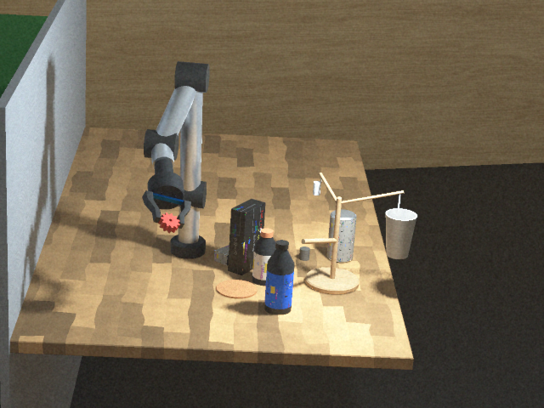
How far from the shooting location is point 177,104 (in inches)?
119.57

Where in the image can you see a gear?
(169, 223)

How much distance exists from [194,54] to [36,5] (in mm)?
740

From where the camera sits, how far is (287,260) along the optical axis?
2938 mm

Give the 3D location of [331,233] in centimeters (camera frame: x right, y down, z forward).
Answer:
(15.0, 7.3, 324.8)

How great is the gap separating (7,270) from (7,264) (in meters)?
0.014

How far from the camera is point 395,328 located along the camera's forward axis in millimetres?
2947

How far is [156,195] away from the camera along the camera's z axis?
2.930 metres

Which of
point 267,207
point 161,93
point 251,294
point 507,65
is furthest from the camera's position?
point 507,65

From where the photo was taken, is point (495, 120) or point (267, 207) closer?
point (267, 207)

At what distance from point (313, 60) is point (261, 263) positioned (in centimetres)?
304.0

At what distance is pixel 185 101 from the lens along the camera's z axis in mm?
3039

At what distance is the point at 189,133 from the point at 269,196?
61.2 centimetres

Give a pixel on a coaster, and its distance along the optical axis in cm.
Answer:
(236, 289), 307.8 cm

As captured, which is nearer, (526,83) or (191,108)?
(191,108)

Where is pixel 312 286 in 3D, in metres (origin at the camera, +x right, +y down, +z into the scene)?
(0.097, 0.196, 3.107)

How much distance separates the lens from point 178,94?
303.8 cm

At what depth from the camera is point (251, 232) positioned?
3146mm

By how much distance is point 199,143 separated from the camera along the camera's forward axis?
3.125m
